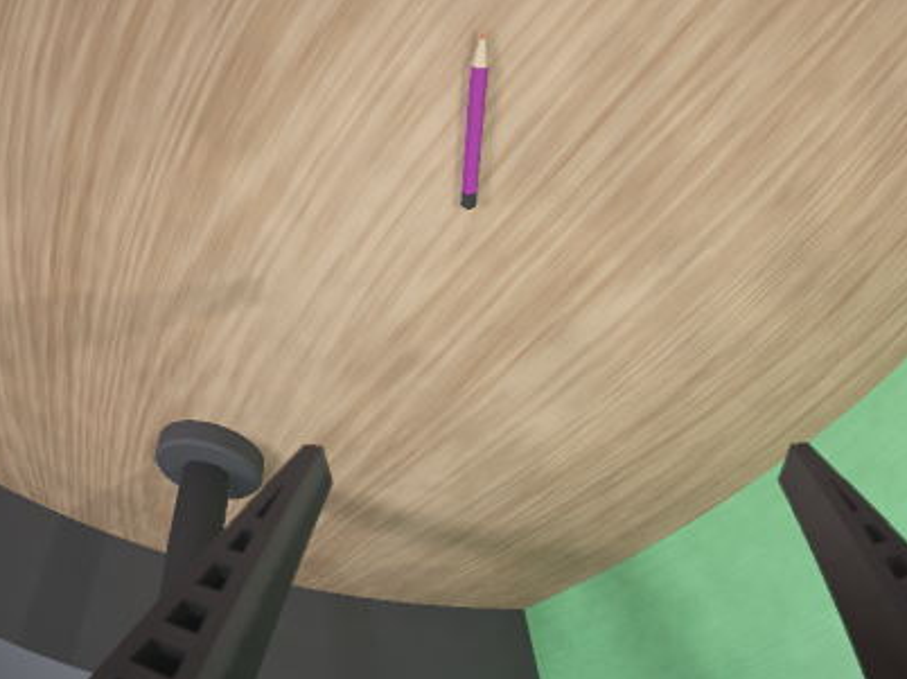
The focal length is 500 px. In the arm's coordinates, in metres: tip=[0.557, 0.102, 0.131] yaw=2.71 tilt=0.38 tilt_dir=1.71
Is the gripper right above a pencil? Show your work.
Pencil: pixel (474, 125)
Going straight down, the gripper lands at: (470, 150)
Offset right in the image ≈ 0.003 m
Offset up in the image ≈ 0.011 m
Image right, in the arm's axes = (cos(yaw), sin(yaw)) = (cos(2.71), sin(2.71)) = (-0.908, 0.418)
Image up, in the arm's axes = (-sin(yaw), cos(yaw)) = (-0.418, -0.908)
Move = offset right * image right + offset up * image up = 0.003 * (-0.908, 0.418) + 0.011 * (-0.418, -0.908) = (-0.007, -0.009) m
Goal = tip + move = (0.557, 0.102) + (-0.007, -0.009) = (0.550, 0.093) m
Distance to move = sqrt((-0.007)^2 + (-0.009)^2) = 0.011 m
Lined up (within 0.02 m)? 0.011 < 0.02, so yes
